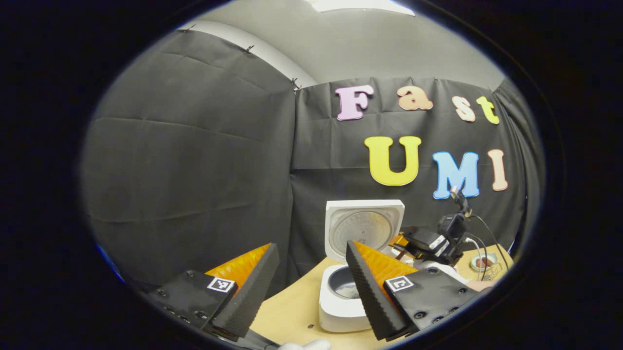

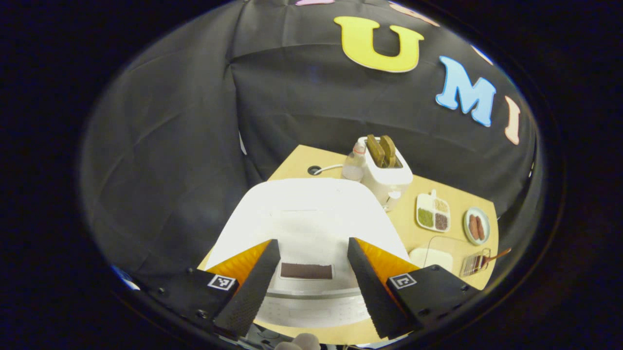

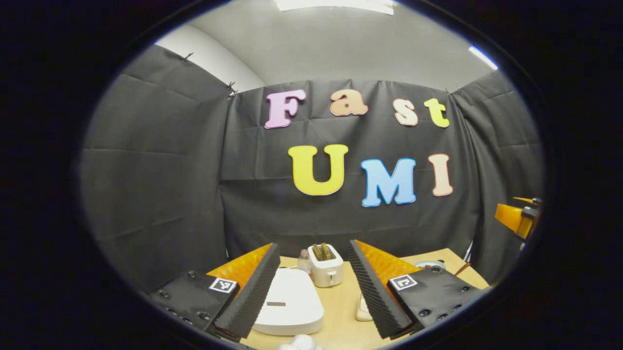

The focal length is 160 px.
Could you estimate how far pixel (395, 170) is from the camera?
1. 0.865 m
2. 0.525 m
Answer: 1. 0.865 m
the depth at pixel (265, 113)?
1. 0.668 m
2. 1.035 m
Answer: 2. 1.035 m
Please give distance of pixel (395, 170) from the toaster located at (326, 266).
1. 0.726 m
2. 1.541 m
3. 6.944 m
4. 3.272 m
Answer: 1. 0.726 m
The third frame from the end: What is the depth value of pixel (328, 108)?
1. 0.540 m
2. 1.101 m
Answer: 2. 1.101 m
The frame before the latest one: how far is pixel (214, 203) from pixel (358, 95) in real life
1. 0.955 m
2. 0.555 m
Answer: 1. 0.955 m
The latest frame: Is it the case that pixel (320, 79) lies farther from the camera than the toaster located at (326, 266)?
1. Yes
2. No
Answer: 1. Yes
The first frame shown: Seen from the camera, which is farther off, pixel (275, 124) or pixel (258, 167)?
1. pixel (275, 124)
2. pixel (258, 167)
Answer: 1. pixel (275, 124)
